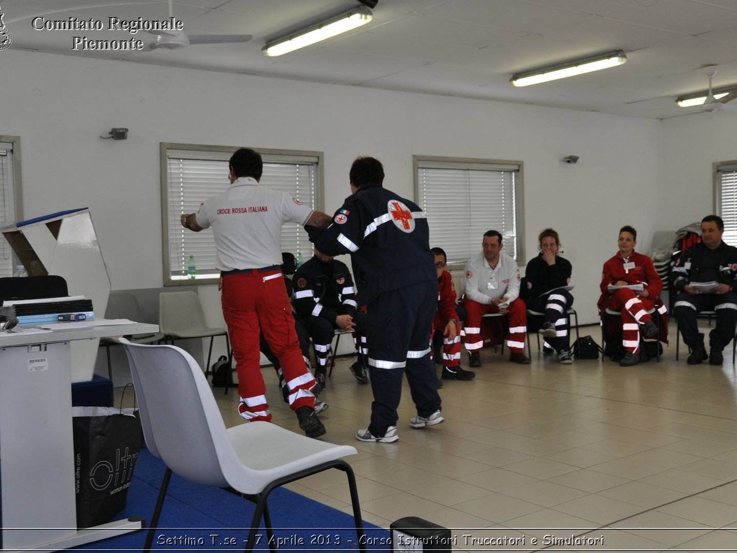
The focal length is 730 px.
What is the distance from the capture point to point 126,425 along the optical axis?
3026mm

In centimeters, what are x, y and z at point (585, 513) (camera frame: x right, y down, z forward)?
(92, 100, 304)

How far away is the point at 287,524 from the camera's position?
2938mm

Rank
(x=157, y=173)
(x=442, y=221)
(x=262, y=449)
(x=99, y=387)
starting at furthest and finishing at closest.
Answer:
(x=442, y=221)
(x=157, y=173)
(x=99, y=387)
(x=262, y=449)

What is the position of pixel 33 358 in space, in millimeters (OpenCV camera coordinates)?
(-1220, 300, 2665)

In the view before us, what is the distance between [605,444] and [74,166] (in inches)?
192

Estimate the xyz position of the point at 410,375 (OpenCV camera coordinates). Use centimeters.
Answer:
(25, 60, 436)

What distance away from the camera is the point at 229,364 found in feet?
20.1

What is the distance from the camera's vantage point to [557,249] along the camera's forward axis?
7.29 m

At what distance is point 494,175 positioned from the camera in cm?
929

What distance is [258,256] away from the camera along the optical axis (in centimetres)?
428

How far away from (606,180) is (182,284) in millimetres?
6220

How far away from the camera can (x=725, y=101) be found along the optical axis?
7.85 metres

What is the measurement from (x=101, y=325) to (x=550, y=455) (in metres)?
2.43

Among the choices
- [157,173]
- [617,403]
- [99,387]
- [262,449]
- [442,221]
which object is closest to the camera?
[262,449]

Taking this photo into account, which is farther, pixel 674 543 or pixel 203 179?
pixel 203 179

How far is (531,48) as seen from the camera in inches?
263

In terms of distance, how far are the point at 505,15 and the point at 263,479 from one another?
15.2 ft

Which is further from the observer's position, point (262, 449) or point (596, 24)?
point (596, 24)

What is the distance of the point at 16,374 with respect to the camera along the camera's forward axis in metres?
2.63

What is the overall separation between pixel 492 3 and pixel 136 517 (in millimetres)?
4258

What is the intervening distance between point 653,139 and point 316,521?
9.55 meters

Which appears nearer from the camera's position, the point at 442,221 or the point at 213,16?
the point at 213,16
